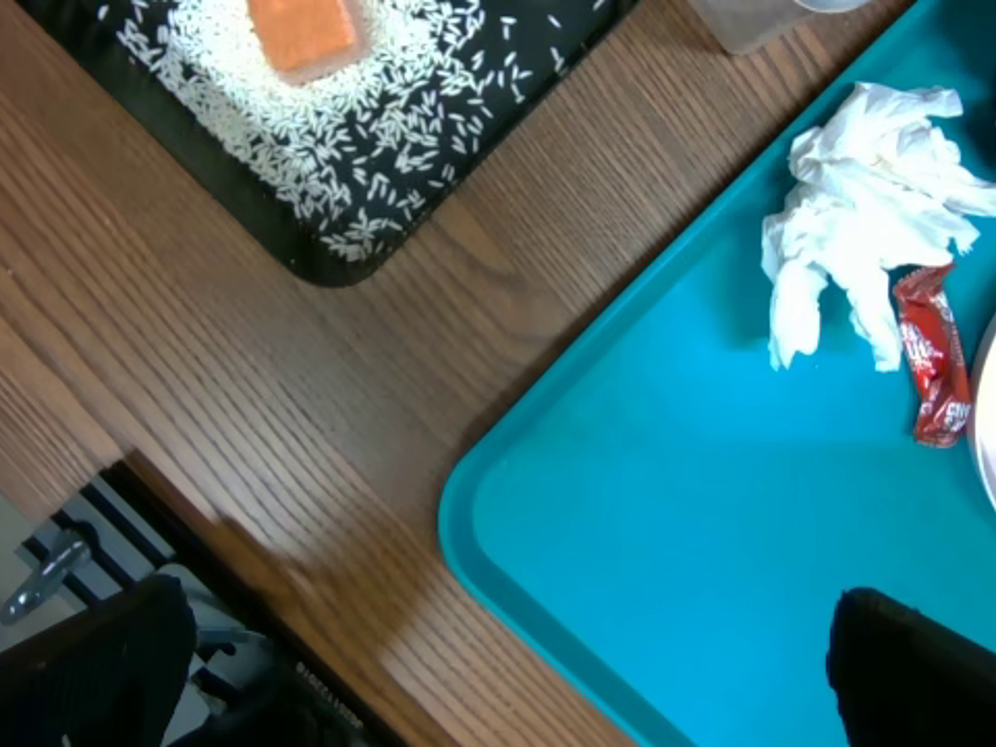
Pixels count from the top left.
### Taking max over x of the image's centre point and the teal tray seen at column 698, row 488, which would be picked, the object or the centre?
the object

### Which way should the camera turn, left or right, for the black tray seen at column 84, row 32 to leave the frame before whatever is at the centre of the current view does?
right

### Would a gripper nudging the teal tray seen at column 698, row 488 straight to the image's closest side edge push it left or right?
right

### Between saying the black tray seen at column 84, row 32 is on the photo's right and saying it is on the photo's left, which is the mistake, the second or the first?
the first

